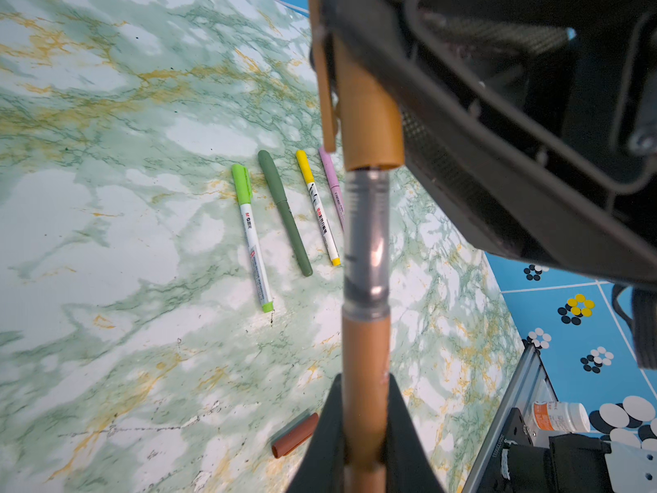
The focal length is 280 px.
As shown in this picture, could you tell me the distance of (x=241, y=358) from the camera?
246 millimetres

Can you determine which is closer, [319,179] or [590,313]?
[319,179]

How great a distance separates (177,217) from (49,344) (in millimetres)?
104

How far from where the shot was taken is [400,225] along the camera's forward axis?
17.30 inches

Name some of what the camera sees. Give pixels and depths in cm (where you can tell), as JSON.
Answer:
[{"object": "brown pen", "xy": [364, 345]}, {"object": "cap", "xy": [371, 127], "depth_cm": 5.3}]

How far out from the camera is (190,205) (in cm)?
25.9

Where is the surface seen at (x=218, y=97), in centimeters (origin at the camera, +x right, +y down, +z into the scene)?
(-11.7, -15.3, 30.9)

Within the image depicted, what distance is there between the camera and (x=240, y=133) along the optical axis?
0.31 metres

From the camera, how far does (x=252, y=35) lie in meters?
0.37

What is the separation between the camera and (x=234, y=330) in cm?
24.9

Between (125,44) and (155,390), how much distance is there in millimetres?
277

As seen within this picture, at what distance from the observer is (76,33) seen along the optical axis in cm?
24.7

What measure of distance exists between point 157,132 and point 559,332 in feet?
2.62

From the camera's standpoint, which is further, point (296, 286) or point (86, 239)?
point (296, 286)

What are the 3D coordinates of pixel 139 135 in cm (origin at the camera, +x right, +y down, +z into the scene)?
(-15.8, -8.9, 25.1)

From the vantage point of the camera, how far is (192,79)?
0.972ft

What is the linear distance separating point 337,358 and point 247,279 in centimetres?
12.2

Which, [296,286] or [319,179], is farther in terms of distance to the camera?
[319,179]
